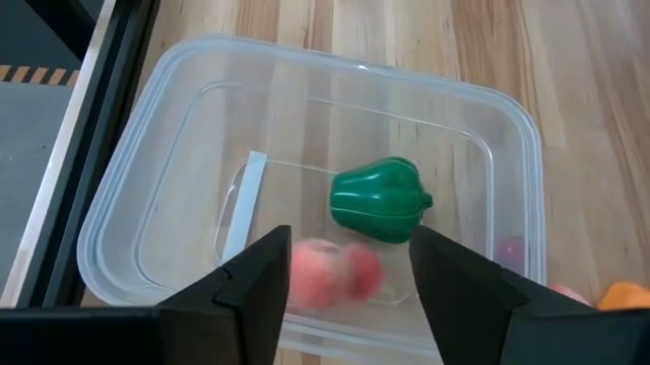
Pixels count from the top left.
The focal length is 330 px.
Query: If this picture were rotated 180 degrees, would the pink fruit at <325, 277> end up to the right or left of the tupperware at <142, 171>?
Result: Left.
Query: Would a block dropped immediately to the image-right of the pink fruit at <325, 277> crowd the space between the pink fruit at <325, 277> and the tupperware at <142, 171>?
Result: No.
